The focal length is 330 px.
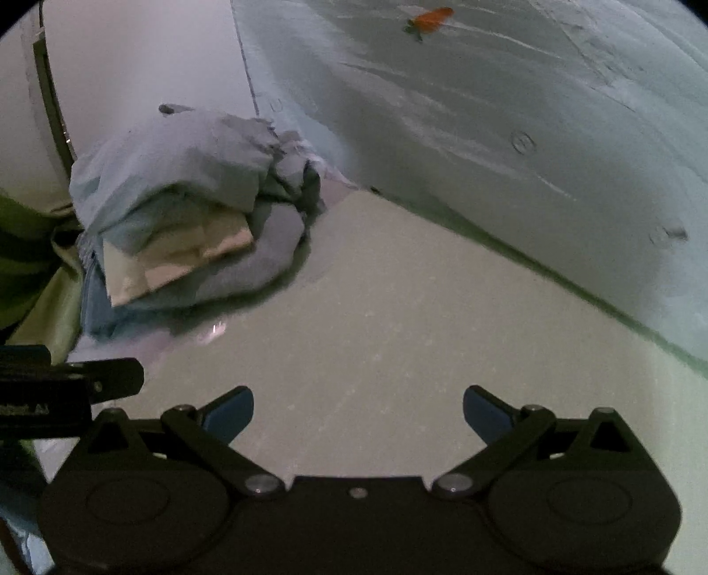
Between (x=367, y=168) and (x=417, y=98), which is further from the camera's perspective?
(x=367, y=168)

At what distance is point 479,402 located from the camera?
0.111 metres

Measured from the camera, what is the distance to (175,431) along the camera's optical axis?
7.1 cm

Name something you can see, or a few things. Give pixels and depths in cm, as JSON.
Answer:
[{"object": "pale wall", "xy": [486, 132], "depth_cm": 32.2}]

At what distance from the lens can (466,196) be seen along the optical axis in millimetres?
426

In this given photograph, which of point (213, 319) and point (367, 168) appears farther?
point (367, 168)

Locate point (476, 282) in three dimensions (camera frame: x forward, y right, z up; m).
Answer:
(0.408, 0.149, 0.039)

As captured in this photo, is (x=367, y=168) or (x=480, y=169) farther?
(x=367, y=168)

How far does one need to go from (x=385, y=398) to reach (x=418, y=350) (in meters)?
0.066

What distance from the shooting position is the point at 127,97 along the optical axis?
1.246ft

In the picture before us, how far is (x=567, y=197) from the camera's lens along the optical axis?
30.5cm

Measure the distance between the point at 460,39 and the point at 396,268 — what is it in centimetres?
29.9

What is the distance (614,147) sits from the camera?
22.0 cm

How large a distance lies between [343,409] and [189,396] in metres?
0.160

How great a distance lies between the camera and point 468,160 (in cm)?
37.2

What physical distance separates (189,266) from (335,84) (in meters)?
0.353

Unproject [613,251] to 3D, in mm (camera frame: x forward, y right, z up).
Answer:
(301, 295, 72)

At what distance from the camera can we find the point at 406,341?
0.346 m
